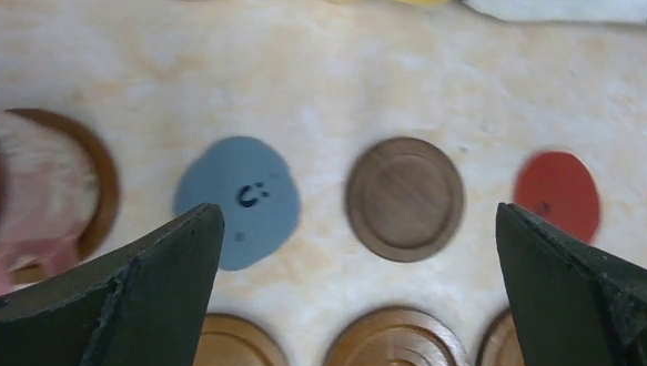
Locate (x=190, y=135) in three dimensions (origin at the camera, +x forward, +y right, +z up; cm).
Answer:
(33.5, -9.1, 3.3)

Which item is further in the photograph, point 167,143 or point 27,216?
point 167,143

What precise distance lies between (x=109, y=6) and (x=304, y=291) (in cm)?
23.8

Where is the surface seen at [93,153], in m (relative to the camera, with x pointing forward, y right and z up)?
(0.320, -0.148, 0.020)

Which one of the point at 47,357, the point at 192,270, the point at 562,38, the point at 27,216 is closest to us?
the point at 47,357

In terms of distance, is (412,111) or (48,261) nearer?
(48,261)

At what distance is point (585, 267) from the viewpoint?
90 millimetres

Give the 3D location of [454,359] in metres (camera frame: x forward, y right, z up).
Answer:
(0.346, 0.094, -0.126)

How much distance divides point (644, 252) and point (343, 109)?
27.2 centimetres

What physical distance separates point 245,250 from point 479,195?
0.581 ft

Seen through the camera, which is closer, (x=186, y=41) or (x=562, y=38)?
(x=186, y=41)

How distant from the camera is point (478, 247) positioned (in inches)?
14.09

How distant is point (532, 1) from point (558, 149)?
11.9 cm

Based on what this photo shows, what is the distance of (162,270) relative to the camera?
4.23 inches

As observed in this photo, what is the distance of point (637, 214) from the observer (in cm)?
37.6

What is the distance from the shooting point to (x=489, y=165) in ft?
1.184

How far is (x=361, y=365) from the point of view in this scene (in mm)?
337

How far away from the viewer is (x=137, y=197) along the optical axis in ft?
1.081

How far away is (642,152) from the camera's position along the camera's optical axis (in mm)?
378

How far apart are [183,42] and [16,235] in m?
0.173

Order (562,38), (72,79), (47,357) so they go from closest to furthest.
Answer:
(47,357) → (72,79) → (562,38)

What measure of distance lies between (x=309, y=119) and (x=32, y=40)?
0.190 meters

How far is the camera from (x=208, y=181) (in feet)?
1.097
